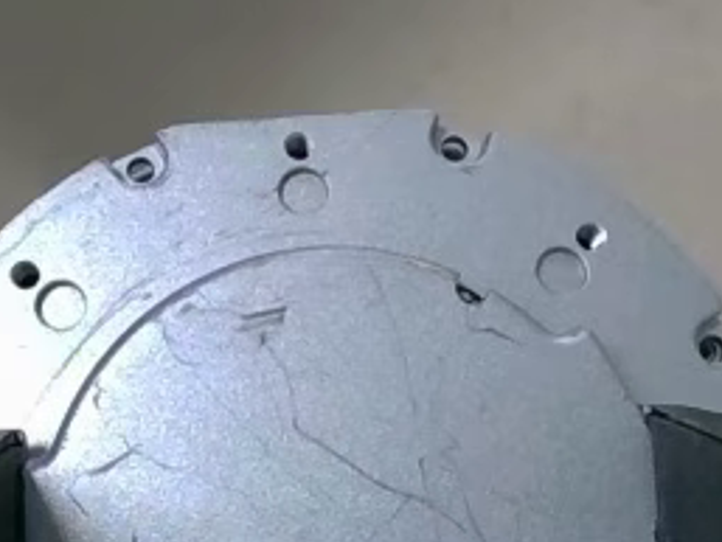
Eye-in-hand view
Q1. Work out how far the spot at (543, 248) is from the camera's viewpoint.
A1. Relative to the camera, the spot at (543, 248) sits at a depth of 106 mm.

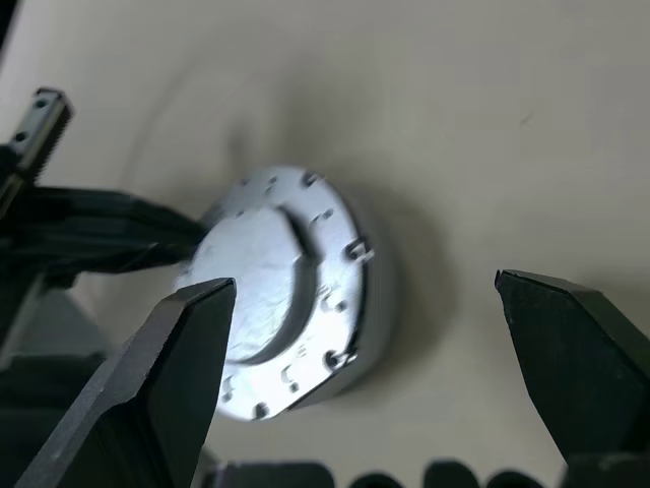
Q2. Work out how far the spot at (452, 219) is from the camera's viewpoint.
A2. Relative to the camera, the spot at (452, 219) sits at a depth of 138 mm.

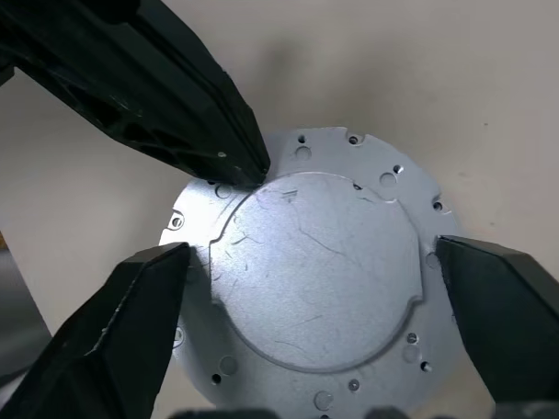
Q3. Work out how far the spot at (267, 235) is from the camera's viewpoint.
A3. Relative to the camera, the spot at (267, 235) sits at a depth of 97 mm.

